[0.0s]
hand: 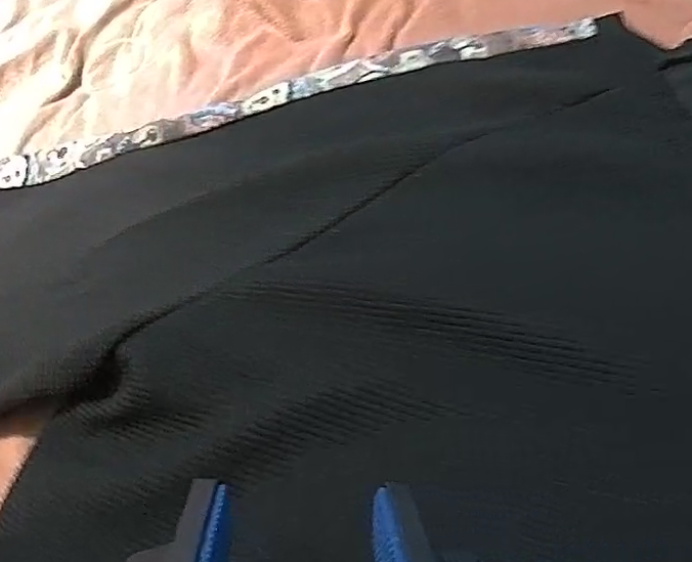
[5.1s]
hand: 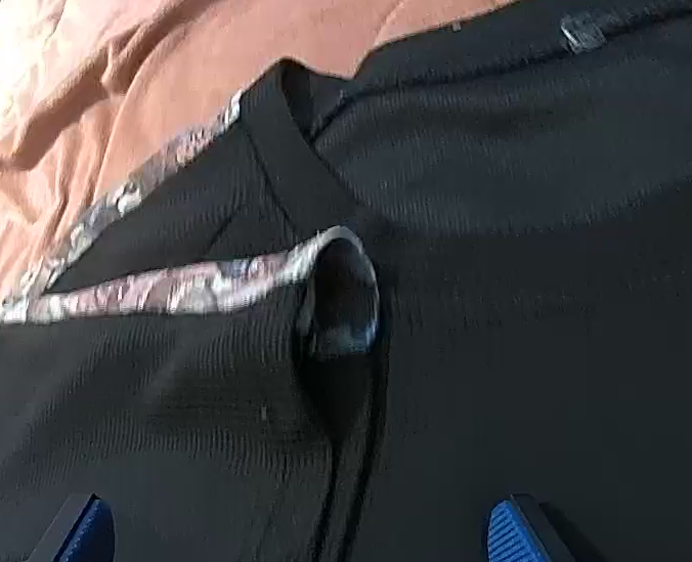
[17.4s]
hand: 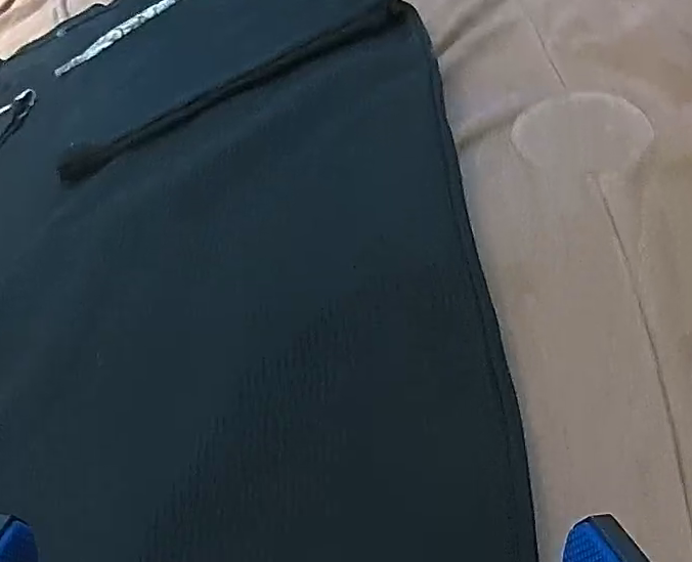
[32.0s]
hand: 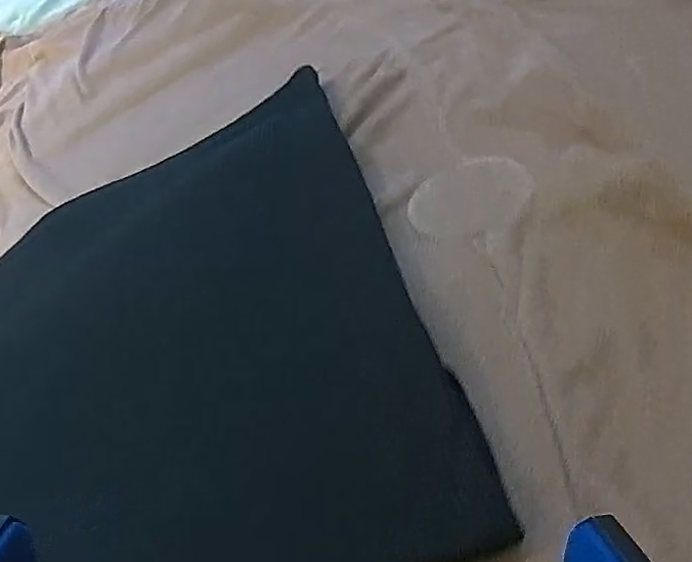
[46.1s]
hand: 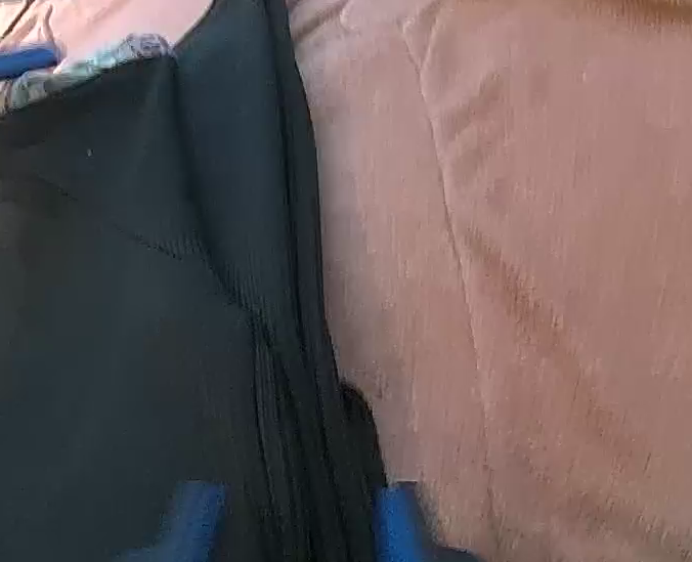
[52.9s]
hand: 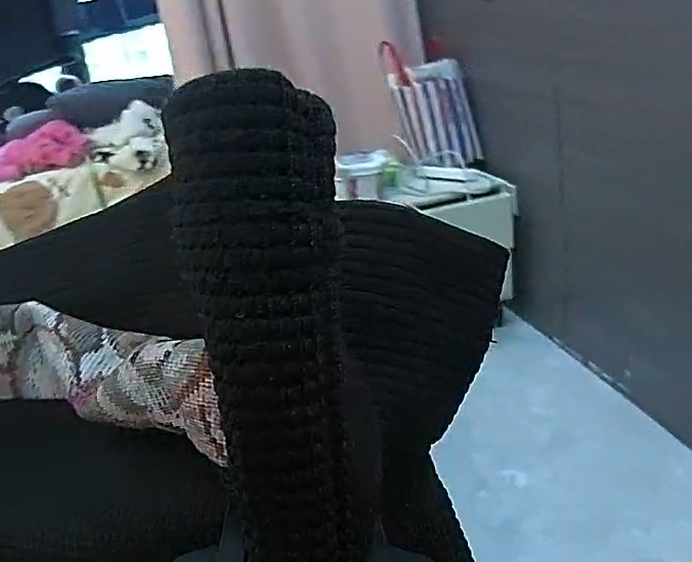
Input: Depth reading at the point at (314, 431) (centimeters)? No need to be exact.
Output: approx. 7 cm
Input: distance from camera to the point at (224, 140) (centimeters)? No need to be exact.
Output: approx. 7 cm
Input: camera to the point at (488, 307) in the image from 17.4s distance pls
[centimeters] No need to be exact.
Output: approx. 22 cm
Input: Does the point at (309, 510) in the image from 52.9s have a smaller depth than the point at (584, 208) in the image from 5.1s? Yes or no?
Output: yes
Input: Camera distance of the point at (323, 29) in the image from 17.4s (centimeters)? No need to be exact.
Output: approx. 35 cm
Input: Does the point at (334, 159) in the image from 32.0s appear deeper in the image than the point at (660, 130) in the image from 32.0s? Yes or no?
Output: yes
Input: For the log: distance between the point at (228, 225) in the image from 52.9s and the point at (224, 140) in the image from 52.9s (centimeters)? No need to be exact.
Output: approx. 1 cm
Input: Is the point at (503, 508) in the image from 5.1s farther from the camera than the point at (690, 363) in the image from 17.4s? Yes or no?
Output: no
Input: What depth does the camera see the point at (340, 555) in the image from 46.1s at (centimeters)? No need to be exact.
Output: approx. 12 cm
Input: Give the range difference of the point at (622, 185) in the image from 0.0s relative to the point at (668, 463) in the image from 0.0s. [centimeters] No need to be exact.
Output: approx. 9 cm
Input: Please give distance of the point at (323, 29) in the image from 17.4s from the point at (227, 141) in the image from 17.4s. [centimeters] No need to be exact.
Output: approx. 9 cm
